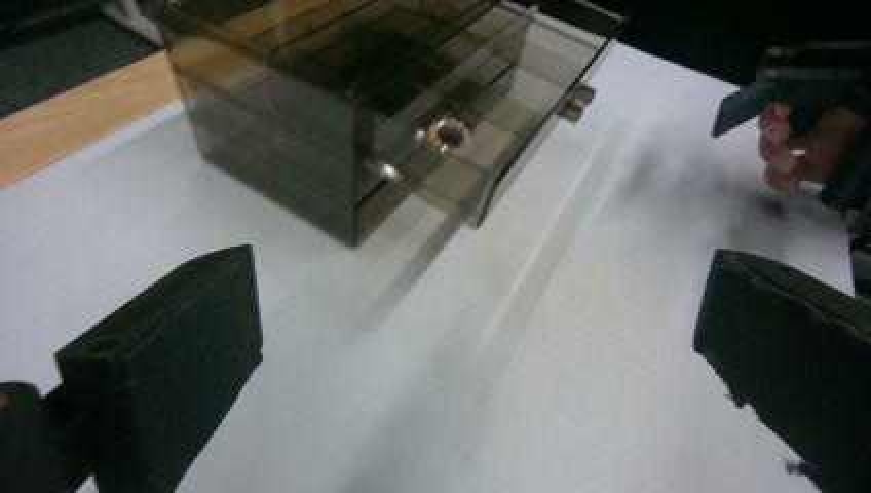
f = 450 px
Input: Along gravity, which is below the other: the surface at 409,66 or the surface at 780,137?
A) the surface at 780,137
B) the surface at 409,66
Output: A)
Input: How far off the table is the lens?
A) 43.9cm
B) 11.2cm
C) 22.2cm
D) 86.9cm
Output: C)
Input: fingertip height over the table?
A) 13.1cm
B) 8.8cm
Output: A)
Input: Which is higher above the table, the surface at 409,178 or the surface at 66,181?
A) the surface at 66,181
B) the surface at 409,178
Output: B)
